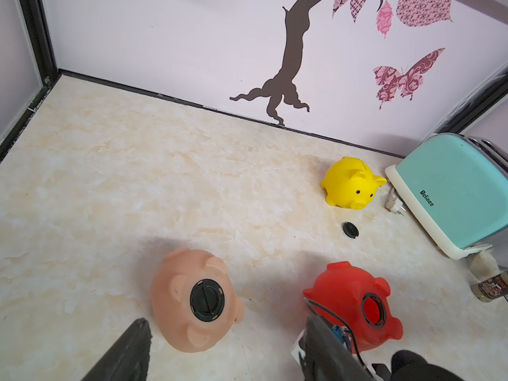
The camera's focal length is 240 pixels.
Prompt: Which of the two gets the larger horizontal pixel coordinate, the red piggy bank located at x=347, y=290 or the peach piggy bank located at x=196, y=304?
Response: the red piggy bank

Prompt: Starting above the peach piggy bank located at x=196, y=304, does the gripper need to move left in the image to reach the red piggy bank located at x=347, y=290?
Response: no

